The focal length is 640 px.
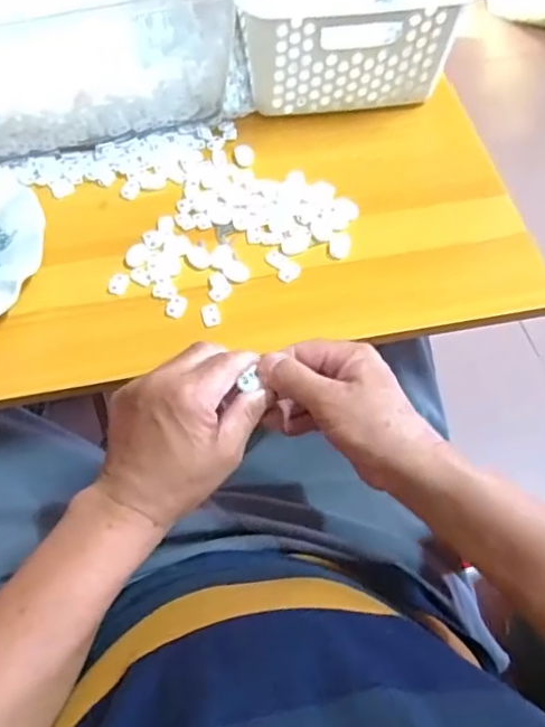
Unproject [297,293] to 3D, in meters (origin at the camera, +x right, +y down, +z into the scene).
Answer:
(0.019, -0.057, 0.529)

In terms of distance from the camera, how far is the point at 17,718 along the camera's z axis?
321 millimetres

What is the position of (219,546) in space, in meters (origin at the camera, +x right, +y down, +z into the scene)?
(-0.038, 0.130, 0.448)

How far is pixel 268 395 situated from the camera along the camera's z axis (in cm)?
43.0

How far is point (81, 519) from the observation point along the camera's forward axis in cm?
37.1

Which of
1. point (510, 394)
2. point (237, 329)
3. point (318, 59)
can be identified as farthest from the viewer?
point (510, 394)

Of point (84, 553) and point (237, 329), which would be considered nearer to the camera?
point (84, 553)

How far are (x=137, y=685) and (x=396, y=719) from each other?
0.130 metres

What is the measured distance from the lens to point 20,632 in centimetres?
33.1

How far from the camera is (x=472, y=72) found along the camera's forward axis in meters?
1.657

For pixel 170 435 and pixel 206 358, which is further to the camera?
pixel 206 358

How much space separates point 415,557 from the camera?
0.499m

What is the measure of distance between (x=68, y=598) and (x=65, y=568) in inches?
0.65

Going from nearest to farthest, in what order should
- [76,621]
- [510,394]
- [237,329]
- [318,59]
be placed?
[76,621] < [237,329] < [318,59] < [510,394]

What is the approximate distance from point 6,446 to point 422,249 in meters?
0.390

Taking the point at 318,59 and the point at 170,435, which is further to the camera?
the point at 318,59

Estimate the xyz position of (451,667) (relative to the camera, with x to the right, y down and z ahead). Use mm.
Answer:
(86, 147, 308)

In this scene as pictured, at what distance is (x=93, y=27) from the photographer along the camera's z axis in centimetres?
65.4

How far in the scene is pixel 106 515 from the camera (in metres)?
0.374

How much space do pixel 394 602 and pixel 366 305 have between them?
0.232 m

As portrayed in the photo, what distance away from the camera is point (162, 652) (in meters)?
0.330

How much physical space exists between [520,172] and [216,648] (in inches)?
69.03

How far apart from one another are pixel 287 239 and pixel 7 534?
0.331 m
